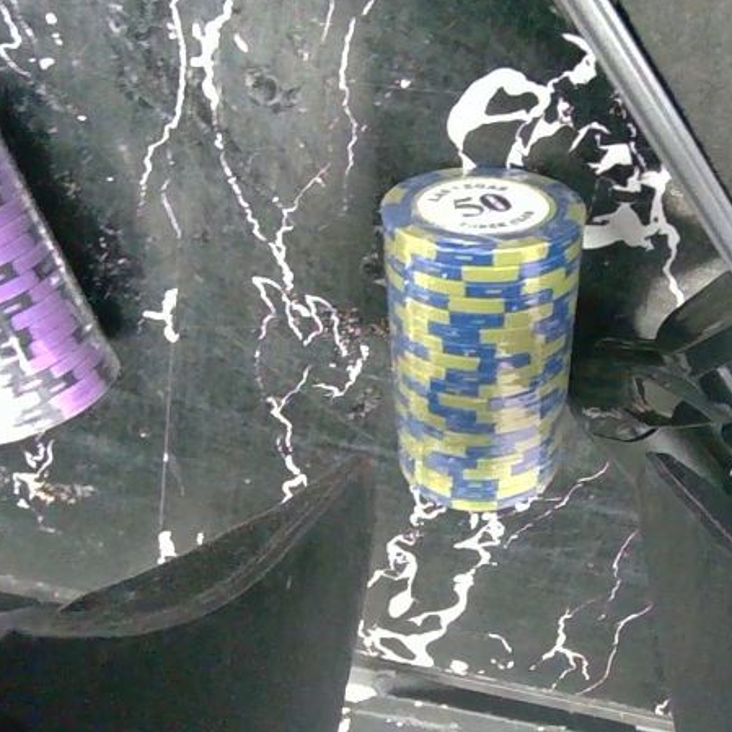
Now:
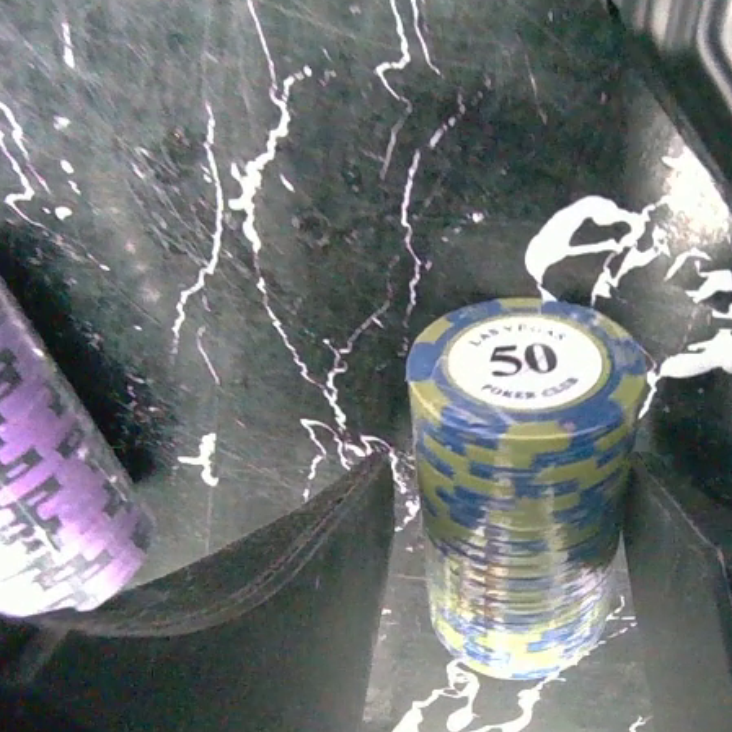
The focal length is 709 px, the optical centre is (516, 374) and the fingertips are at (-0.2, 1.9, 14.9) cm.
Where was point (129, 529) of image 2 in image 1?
[94, 360]
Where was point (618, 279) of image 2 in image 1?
[529, 149]
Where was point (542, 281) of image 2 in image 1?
[462, 147]
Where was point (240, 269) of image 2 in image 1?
[200, 125]
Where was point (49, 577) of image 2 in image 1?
[20, 386]
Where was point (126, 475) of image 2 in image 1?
[97, 323]
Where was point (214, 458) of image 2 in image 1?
[175, 314]
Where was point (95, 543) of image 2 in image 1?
[62, 362]
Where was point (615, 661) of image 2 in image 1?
[542, 545]
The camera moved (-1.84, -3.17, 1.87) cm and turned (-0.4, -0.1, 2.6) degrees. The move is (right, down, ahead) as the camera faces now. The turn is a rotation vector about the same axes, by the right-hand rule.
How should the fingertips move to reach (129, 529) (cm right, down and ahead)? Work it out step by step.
Same point in image 1: (94, 360)
Lens distortion: small
Corrected for the turn = (94, 360) rotated by (0.4, 0.1, -2.6) degrees = (95, 374)
Disparity in y = 374 − 529 = -155 px
Pixels from centre = 374 − 374 = 0 px
Depth = (focal length × move down − pixels from centre × move ahead) / disparity = (709 × (-3.17) − 0 × 1.87) / (-155) = (-2247.53 − 0) / (-155) = -2247.53 / (-155) = 14.5 cm
Right of the camera = (x − centre x) × depth / focal length = (129 − 516) × 14.5 / 709 = -7.9 cm
Down from the camera = (y − centre y) × depth / focal length = (529 − 374) × 14.5 / 709 = 3.2 cm
Offset = (right, down, depth) − fingertips = (-7.9, 3.2, 14.5) − (-0.2, 1.9, 14.9) = (-7.7, 1.3, -0.4) cm
Between the fingers? no
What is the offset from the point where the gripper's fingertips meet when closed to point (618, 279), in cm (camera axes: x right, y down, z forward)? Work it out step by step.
Same point in image 1: (529, 149)
Lens distortion: small
Corrected for the turn = (529, 149) rotated by (0.4, 0.1, -2.6) degrees = (520, 143)
Disparity in y = 143 − 279 = -136 px
Pixels from centre = 143 − 374 = -231 px
Depth = (focal length × move down − pixels from centre × move ahead) / disparity = (709 × (-3.17) − (-231) × 1.87) / (-136) = (-2247.53 − (-431.97)) / (-136) = -1815.56 / (-136) = 13.3 cm
Right of the camera = (x − centre x) × depth / focal length = (618 − 516) × 13.3 / 709 = 1.9 cm
Down from the camera = (y − centre y) × depth / focal length = (279 − 374) × 13.3 / 709 = -1.8 cm
Offset = (right, down, depth) − fingertips = (1.9, -1.8, 13.3) − (-0.2, 1.9, 14.9) = (2.1, -3.7, -1.6) cm
Between the fingers? no
